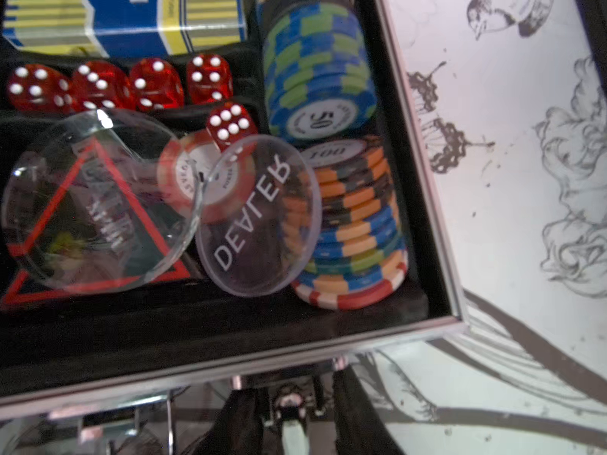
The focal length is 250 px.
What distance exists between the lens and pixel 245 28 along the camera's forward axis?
3.96 inches

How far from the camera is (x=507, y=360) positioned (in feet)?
0.343

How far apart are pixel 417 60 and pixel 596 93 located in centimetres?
9.9

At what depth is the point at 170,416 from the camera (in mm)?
89

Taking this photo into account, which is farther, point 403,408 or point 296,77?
point 403,408

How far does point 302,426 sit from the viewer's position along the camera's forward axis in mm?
72

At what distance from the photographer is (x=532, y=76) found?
0.135m

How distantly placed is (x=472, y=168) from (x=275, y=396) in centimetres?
12.2

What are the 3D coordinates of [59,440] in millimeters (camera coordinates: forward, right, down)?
(85, -82, 67)

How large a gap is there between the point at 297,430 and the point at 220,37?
0.432 feet

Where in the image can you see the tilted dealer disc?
(260, 217)

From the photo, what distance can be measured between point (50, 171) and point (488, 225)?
0.565 ft

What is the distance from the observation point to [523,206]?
11.9cm

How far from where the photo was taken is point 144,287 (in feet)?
0.283

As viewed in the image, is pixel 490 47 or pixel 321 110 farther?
pixel 490 47

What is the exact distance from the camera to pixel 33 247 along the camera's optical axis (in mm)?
78

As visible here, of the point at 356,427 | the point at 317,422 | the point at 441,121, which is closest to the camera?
the point at 356,427

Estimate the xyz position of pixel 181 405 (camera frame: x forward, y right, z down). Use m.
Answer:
(0.091, -0.043, 0.059)
